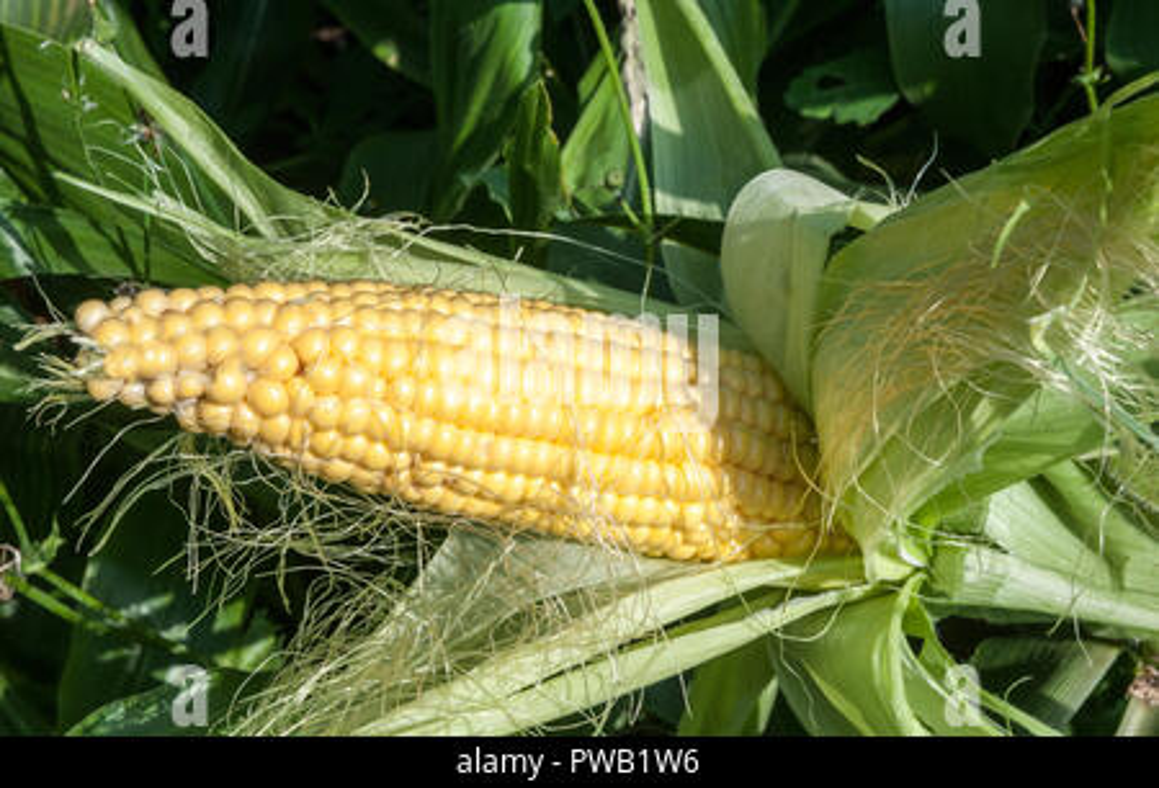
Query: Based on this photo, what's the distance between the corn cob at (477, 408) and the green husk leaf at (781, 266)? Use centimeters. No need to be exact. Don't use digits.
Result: eight centimetres
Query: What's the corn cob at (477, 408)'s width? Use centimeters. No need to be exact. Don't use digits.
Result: five centimetres
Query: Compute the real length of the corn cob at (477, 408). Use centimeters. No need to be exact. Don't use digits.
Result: eighteen centimetres
